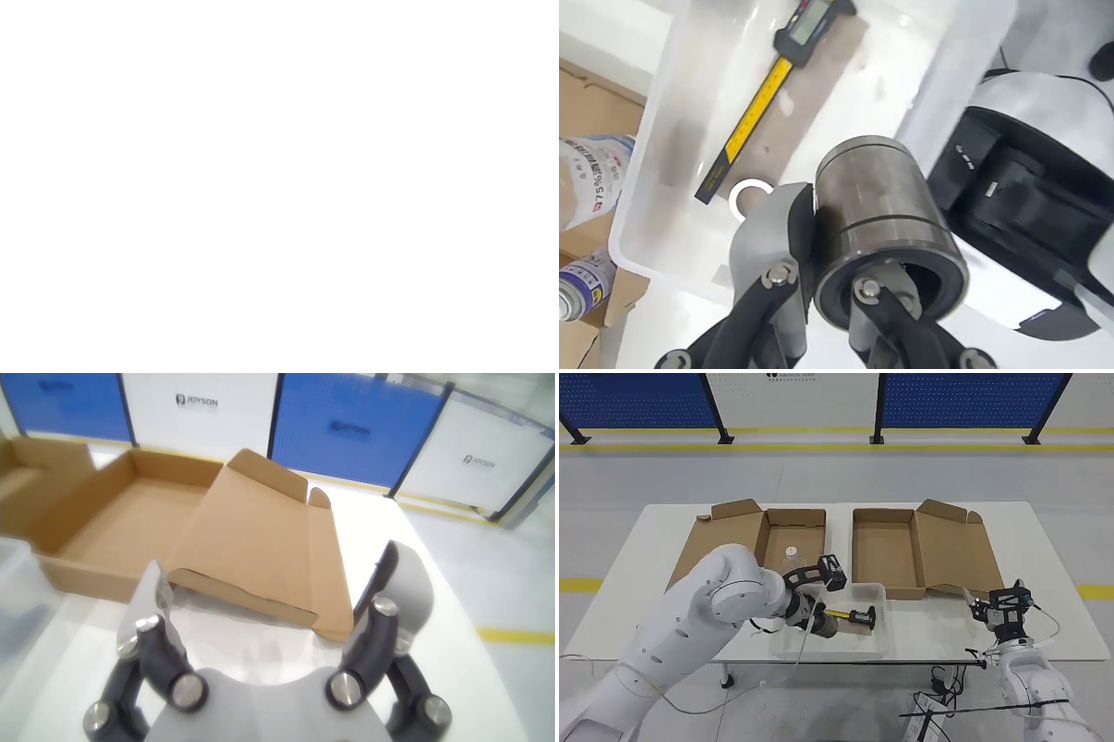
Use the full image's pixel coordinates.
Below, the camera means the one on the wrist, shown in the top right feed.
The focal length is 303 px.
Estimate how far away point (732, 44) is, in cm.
27.5
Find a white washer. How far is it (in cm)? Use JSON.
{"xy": [746, 192], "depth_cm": 31.1}
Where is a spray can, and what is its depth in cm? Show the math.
Location: (573, 291)
Edges: (559, 269), (586, 315)
Size in the image = sqrt((586 - 559)**2 + (315 - 269)**2) = 53 px
True size ~ 4.5 cm
Distance from the camera = focal length * true size / size in the image = 303 * 4.5 / 53 = 25.7 cm
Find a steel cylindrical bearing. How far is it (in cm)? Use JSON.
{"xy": [884, 217], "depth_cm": 11.2}
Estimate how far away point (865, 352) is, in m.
0.100
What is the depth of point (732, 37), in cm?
27.2
